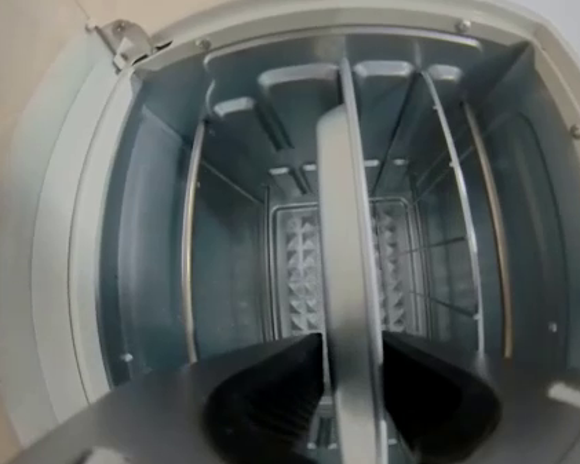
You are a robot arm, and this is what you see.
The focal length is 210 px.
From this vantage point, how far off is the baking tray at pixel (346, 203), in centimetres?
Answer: 8.6
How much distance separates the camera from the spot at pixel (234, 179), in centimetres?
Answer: 21.7
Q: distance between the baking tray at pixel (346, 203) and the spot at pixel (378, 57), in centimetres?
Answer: 7.9
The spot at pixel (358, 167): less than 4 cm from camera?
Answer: No
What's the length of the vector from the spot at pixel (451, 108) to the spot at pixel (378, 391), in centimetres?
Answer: 16.9
